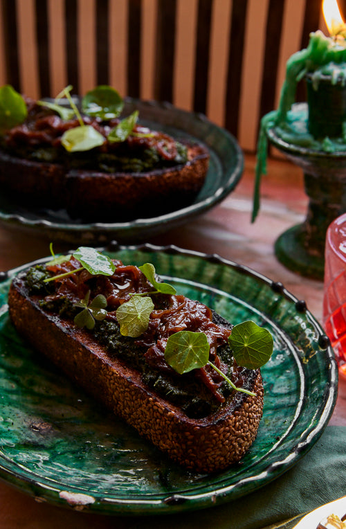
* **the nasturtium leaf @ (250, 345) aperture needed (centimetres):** 2.2
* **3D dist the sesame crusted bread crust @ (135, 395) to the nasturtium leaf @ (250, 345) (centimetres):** 6.0
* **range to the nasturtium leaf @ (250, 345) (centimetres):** 44.5
